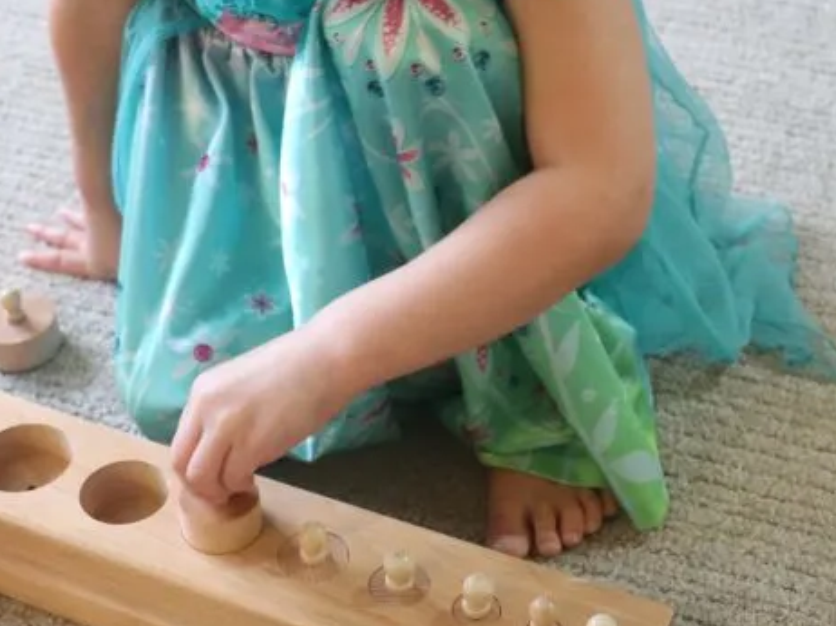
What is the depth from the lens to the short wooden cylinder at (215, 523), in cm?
74.4
